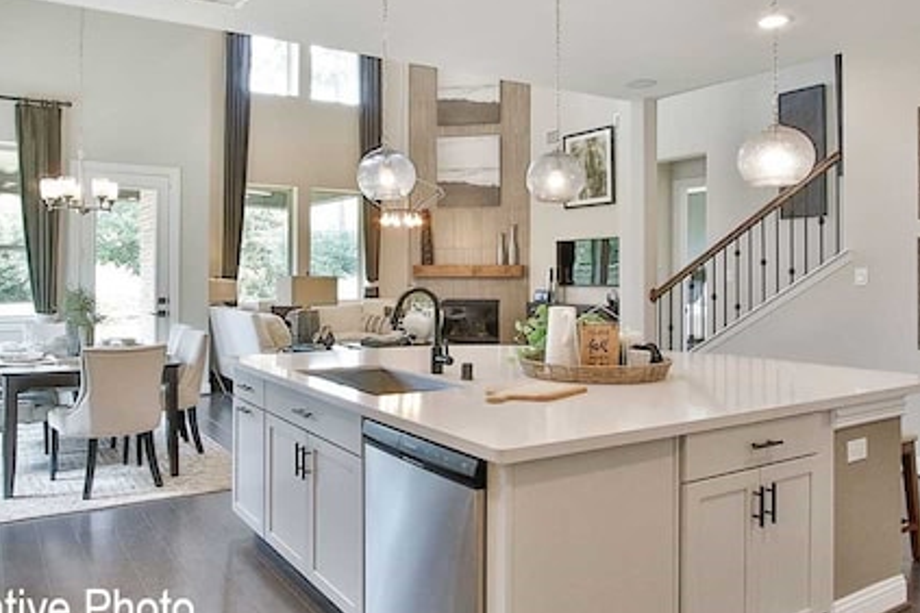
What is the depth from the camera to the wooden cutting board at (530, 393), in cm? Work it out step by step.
Edge pixels: (485, 396), (587, 391)
Actual span across the view ≈ 34.7 cm
Span in the image = √((587 − 485)² + (396 − 391)²) = 102 px
Focal length ≈ 740 px
Depth = focal length × actual span / span in the image = 740 × 34.7 / 102 = 251.7 cm
